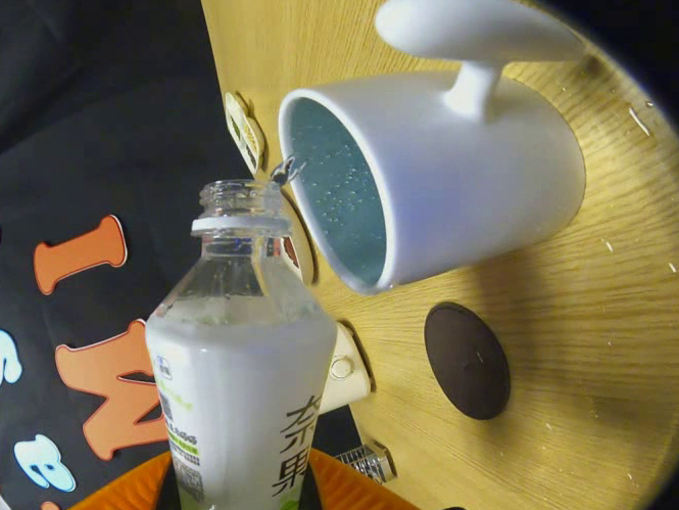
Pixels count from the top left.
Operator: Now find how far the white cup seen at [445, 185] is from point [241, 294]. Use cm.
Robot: approximately 6.6 centimetres
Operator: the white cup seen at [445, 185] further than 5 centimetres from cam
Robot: yes
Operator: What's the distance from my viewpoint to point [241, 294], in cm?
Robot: approximately 8.7 centimetres
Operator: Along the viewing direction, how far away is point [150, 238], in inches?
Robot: approximately 27.8 inches
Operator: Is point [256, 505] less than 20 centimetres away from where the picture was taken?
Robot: yes
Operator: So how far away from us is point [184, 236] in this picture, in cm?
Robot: approximately 72.3 centimetres
